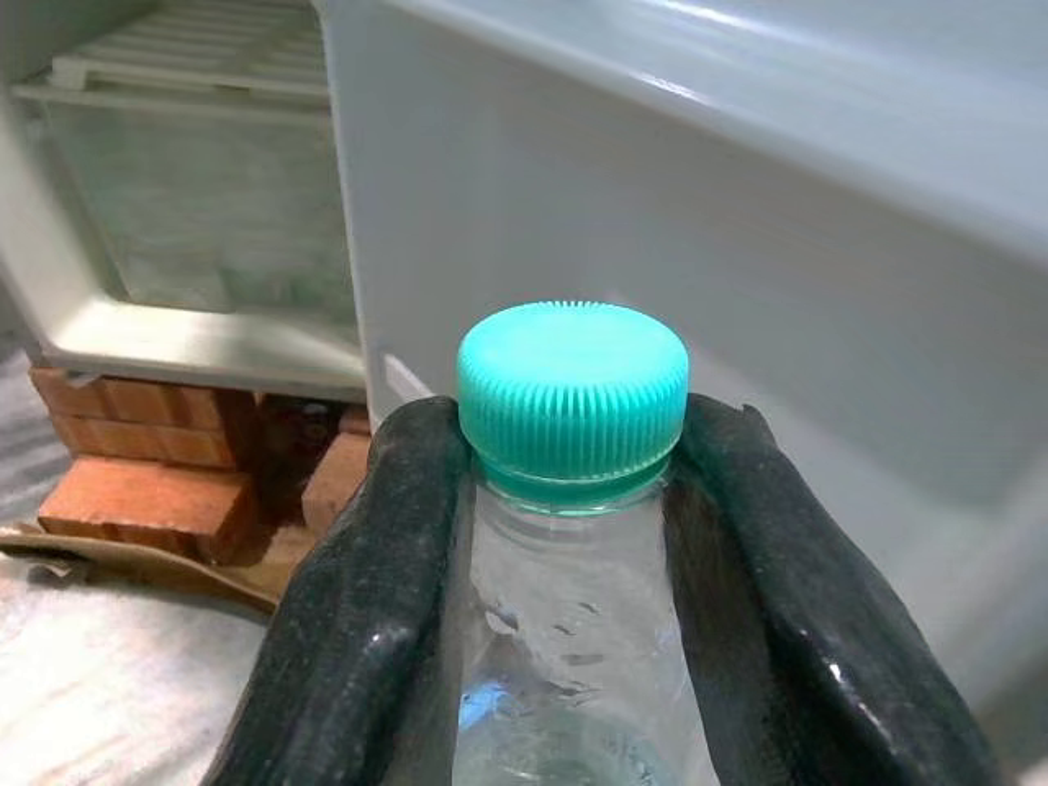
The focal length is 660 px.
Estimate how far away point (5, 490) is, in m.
0.834
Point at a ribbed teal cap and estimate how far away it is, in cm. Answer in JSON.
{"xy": [572, 392], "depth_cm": 7.3}
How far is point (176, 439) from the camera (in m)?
0.761
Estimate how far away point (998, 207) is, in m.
0.137
